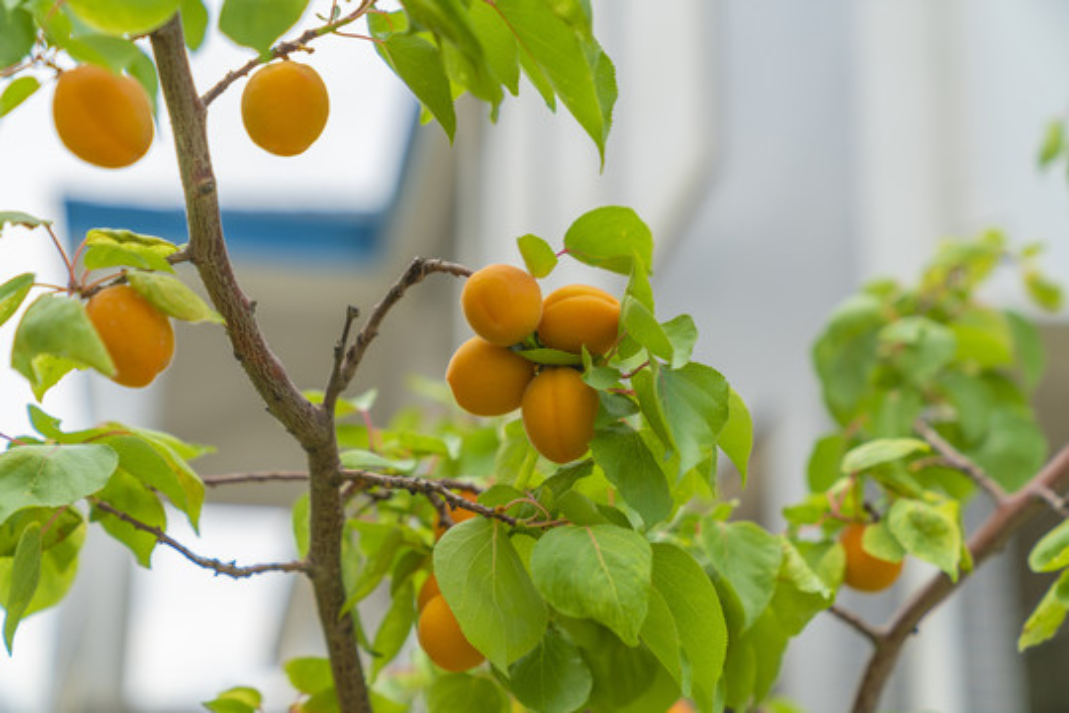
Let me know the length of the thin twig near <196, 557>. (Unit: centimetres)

Roughly 10.5 cm at its longest.

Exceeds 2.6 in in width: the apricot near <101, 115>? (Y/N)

N

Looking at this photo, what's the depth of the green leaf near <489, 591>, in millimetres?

Around 898 mm.

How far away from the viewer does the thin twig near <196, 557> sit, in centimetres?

Looks like 97.6 cm.

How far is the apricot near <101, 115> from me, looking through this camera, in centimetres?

86.7 cm, roughly.

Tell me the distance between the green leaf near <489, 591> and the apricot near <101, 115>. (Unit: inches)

Just about 10.5 in.

